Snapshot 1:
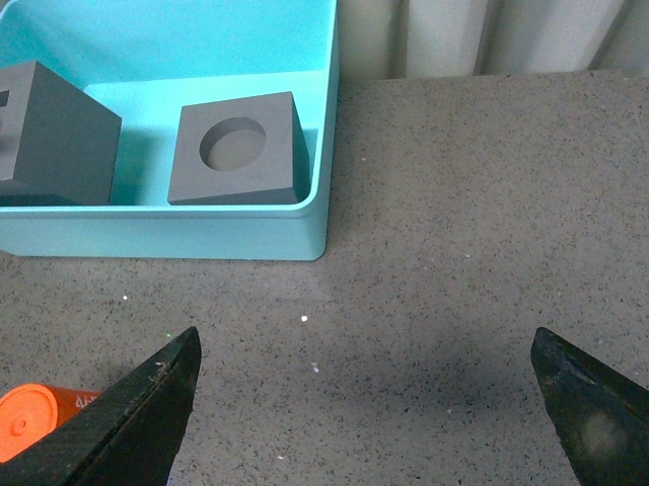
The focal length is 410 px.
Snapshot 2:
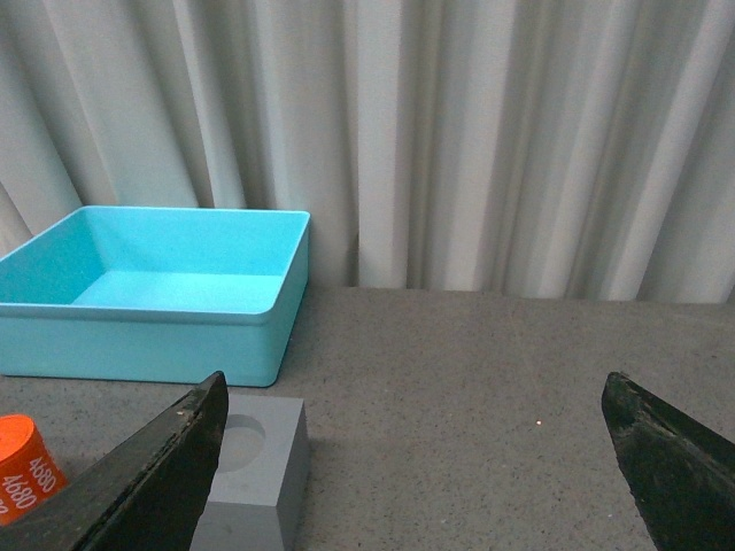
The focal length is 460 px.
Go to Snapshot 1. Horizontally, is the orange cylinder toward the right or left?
Left.
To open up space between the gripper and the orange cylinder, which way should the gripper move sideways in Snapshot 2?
Right.
